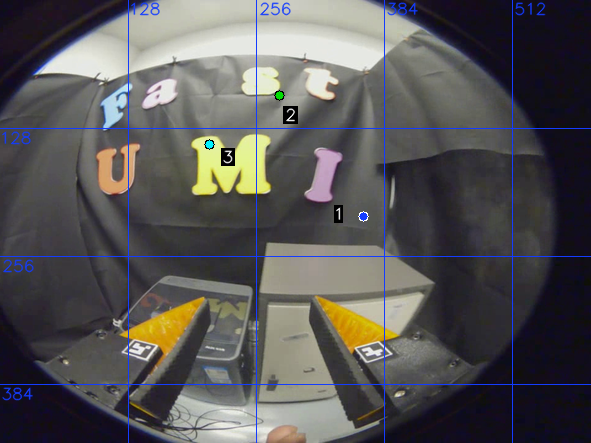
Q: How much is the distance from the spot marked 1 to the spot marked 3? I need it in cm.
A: Around 86.8 centimetres, point to point.
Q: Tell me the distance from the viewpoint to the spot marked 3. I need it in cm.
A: The spot marked 3 sits about 80.2 centimetres away.
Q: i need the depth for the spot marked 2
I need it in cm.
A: Maybe 83.9 centimetres.
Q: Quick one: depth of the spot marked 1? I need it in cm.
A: Depth: 100.4 centimetres.
